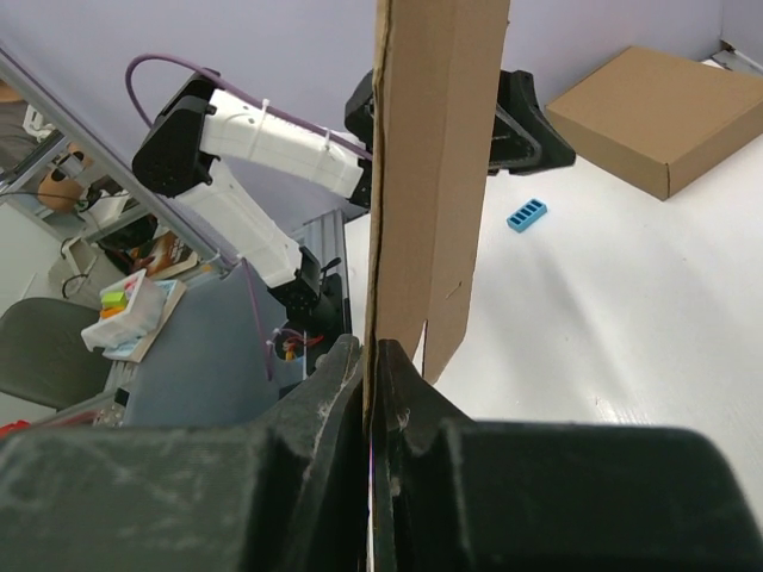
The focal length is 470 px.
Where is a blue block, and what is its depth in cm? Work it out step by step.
Location: (533, 209)
Edge pixels: (512, 227), (543, 203)
Size in the image = √((543 - 512)² + (227 - 203)²) = 39 px
Real size ≈ 6.2 cm
Distance from the camera = focal length · real size / size in the image = 470 · 6.2 / 39 = 74.7 cm
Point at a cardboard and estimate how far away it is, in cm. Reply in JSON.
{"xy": [656, 118], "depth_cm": 66.1}
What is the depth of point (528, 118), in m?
0.425
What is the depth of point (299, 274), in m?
0.678
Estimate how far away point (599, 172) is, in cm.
73.3
